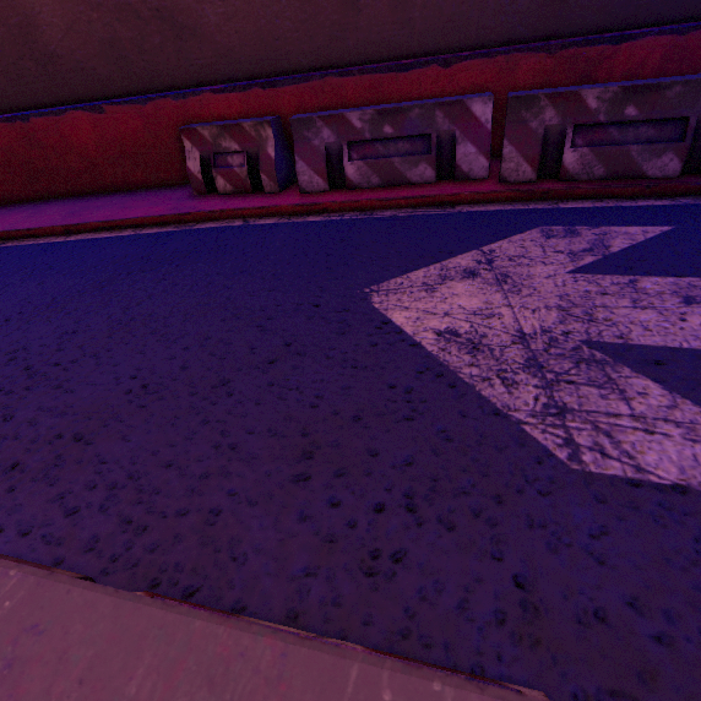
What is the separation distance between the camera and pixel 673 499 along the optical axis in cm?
160

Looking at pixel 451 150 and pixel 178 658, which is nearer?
pixel 178 658

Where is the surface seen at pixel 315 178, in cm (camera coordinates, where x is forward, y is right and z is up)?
(527, -46, 229)

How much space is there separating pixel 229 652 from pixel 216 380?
2104mm

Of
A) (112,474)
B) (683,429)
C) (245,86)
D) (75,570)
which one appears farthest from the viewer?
(245,86)

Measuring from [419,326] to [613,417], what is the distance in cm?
128

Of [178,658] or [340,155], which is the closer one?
[178,658]

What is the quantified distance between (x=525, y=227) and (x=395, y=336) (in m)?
2.24

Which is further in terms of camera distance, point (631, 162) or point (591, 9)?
point (591, 9)

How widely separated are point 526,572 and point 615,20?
6.81 meters

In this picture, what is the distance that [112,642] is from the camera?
641 millimetres

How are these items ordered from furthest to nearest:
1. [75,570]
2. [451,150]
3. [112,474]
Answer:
[451,150] → [112,474] → [75,570]

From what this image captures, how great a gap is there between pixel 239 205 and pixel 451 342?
3.96m

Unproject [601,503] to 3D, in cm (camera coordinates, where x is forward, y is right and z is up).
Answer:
(162, 105, -64)

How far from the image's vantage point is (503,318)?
2769 millimetres

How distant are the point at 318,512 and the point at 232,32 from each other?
7042 mm

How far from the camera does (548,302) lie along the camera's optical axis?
9.40 feet

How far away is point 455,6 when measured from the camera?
5345 millimetres

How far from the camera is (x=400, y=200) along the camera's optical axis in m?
4.83

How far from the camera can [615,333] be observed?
97.9 inches

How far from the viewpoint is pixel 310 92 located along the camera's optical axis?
5718 millimetres

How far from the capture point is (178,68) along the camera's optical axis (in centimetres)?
622

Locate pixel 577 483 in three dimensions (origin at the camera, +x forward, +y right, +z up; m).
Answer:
(1.70, 1.00, -0.58)
